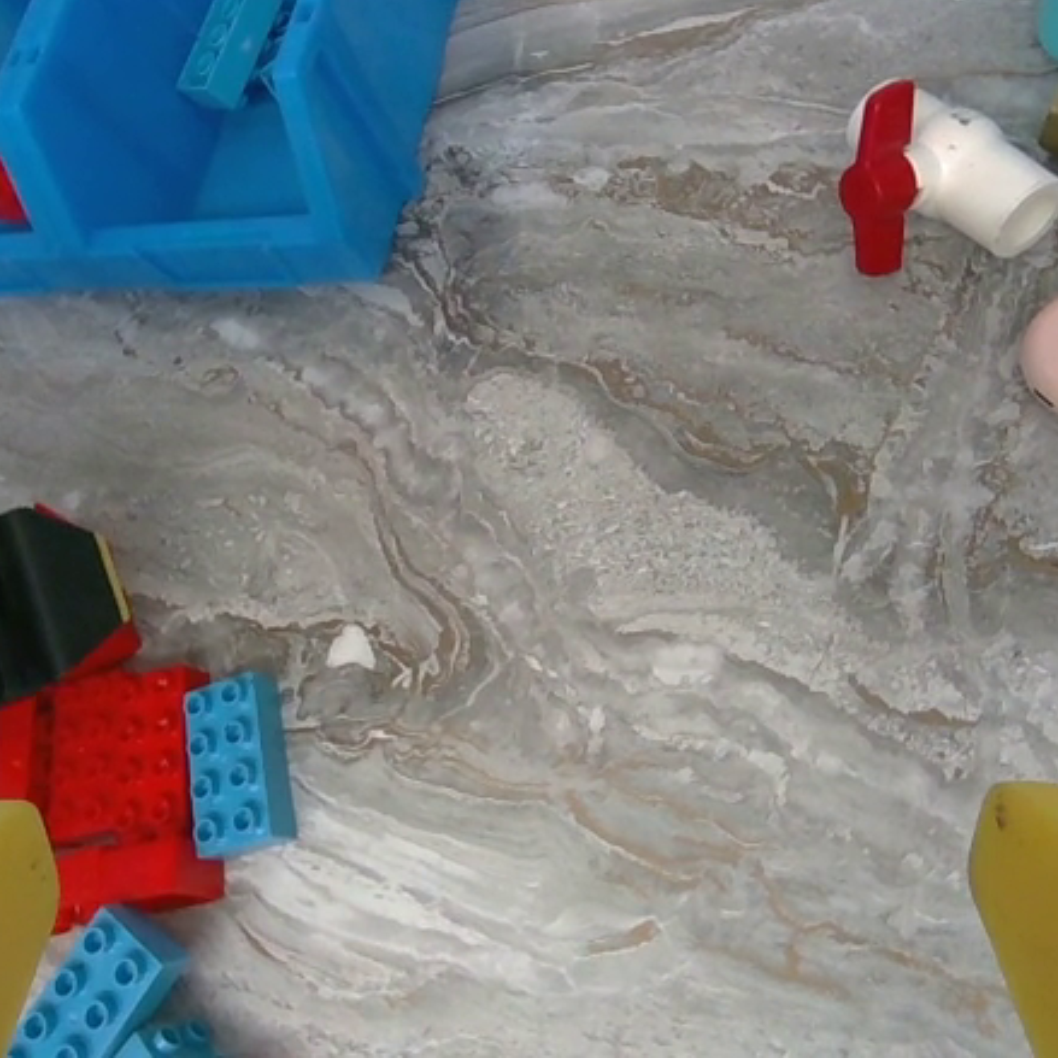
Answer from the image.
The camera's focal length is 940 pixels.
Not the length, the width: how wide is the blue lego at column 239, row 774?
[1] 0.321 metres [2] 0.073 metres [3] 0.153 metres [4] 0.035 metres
[4] 0.035 metres

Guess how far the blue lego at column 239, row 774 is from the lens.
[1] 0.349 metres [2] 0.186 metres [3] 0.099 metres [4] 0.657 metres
[1] 0.349 metres

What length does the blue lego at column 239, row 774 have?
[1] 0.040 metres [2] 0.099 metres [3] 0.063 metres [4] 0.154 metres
[3] 0.063 metres

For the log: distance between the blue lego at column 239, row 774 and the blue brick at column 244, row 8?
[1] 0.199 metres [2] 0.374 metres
[2] 0.374 metres

